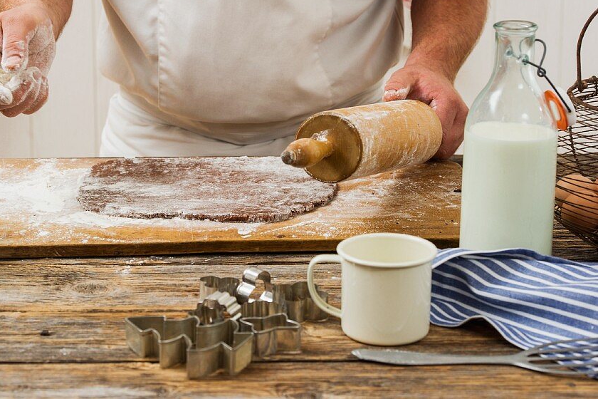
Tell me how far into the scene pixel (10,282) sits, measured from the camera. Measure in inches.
47.8 in
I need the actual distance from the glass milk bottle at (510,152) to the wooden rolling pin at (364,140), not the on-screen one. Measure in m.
0.199 m
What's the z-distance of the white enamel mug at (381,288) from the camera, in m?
1.065 m
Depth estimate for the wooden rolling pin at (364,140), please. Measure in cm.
132.4 cm
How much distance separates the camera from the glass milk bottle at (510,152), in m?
1.161 m
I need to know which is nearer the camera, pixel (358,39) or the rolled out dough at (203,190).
the rolled out dough at (203,190)
